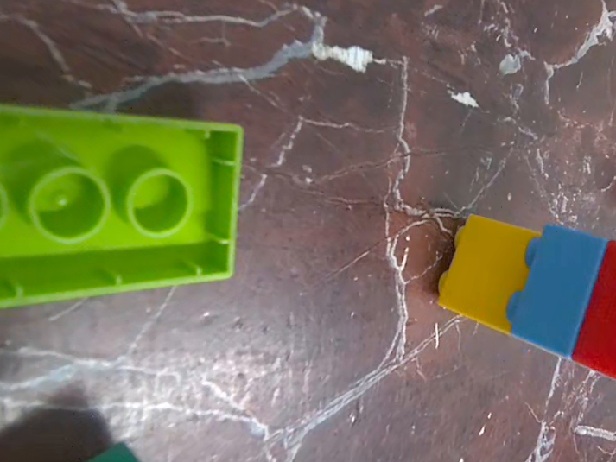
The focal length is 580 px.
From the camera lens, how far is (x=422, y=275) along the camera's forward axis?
196 mm

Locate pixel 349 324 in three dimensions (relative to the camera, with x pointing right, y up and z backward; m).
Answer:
(0.014, -0.027, -0.180)

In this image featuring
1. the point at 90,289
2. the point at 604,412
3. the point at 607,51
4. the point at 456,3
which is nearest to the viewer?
the point at 90,289

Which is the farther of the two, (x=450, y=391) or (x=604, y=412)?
(x=604, y=412)

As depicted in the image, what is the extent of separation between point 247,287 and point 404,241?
0.057 meters

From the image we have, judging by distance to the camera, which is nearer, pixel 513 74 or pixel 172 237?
pixel 172 237

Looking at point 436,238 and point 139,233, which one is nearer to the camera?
point 139,233

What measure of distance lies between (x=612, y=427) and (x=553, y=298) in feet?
0.771

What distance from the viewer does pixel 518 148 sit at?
215mm

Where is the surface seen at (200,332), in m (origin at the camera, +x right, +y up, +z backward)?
(-0.024, -0.023, -0.151)

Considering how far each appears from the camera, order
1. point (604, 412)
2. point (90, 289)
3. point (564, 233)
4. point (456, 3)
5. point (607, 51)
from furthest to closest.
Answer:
point (604, 412) > point (607, 51) > point (456, 3) > point (564, 233) > point (90, 289)

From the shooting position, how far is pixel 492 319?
0.577ft

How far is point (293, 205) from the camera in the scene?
0.159 meters

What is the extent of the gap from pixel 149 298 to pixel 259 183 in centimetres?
3.6

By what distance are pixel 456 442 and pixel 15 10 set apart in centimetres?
19.7

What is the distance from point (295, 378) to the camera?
17.1 cm

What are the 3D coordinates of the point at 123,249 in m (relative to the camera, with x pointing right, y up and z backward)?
(-0.035, -0.003, -0.128)

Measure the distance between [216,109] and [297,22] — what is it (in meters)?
0.030

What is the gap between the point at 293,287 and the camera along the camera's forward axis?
165mm

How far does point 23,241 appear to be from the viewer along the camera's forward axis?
11.7 centimetres

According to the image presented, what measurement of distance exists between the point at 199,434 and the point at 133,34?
0.300ft

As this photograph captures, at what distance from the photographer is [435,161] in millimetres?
188

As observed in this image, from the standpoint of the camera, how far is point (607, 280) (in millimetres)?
139
